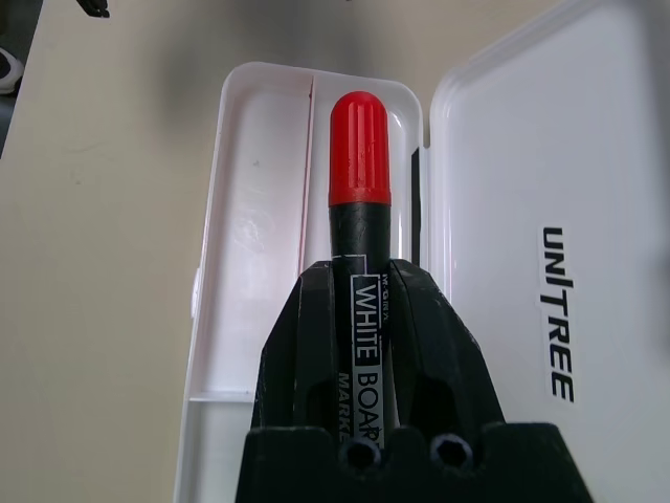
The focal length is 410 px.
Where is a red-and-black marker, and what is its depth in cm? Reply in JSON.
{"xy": [359, 203], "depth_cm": 11.1}
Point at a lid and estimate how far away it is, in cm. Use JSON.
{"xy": [548, 188], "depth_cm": 13.6}
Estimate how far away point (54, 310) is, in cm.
15.5
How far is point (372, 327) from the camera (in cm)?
10.7
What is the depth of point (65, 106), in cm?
17.2
